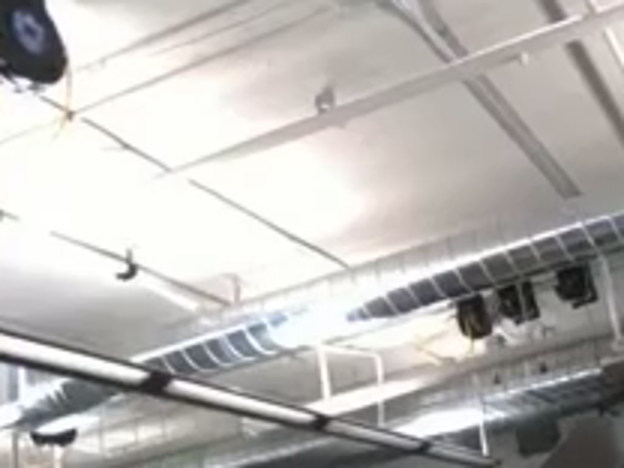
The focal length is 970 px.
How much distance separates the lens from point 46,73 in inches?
120.19

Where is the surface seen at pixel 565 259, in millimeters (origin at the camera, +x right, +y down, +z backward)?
(1117, 107, -4214)

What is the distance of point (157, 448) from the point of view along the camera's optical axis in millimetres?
5547

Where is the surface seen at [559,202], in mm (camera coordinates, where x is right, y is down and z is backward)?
(1058, -142, -4102)

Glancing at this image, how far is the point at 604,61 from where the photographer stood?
10.712ft

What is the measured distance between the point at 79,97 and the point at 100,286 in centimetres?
129.9

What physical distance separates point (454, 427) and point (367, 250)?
1.38 meters

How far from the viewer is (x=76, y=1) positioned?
2.97 m

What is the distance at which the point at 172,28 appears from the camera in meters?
3.08

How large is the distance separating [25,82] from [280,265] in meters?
1.65

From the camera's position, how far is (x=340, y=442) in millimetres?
5293

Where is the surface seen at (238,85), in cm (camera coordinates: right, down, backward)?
(-21.4, -47.4, -333.9)

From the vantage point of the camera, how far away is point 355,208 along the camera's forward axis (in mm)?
4050

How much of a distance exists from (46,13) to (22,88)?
23.9 centimetres

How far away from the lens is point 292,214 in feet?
13.35

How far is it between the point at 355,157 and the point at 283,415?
1850 millimetres

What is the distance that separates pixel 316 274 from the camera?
453.7 cm
